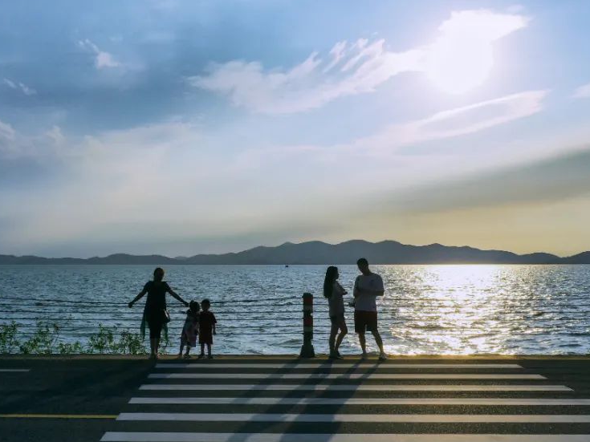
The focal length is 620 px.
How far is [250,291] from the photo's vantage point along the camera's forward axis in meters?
77.4

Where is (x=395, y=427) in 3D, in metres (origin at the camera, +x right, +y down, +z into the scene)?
(1.23, 2.53, 7.51)

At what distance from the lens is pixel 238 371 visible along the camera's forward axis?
11579 millimetres

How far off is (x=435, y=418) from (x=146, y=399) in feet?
13.7

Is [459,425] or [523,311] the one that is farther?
[523,311]

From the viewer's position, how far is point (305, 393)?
31.0 ft

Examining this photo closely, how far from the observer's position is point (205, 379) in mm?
10718

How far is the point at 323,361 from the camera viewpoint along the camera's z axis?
42.1 feet

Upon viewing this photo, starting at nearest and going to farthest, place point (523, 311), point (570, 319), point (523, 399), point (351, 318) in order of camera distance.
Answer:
point (523, 399) < point (351, 318) < point (570, 319) < point (523, 311)

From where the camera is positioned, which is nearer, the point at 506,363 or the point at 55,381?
the point at 55,381

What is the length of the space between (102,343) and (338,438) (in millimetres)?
13075

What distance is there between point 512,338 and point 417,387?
26.1 m

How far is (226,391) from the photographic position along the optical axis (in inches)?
379

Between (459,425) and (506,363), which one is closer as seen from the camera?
(459,425)

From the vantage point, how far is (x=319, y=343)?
28.1 metres

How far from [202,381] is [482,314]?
4219 centimetres

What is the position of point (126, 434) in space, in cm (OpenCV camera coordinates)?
(-198, 252, 717)

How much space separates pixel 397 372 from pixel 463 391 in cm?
182

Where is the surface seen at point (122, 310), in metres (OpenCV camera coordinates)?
(-13.06, 6.78, 46.36)

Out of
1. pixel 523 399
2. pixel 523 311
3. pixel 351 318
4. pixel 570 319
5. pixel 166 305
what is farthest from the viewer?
pixel 523 311

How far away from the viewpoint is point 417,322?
41690mm

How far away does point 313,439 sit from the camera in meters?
6.94

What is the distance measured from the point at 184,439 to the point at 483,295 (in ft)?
256
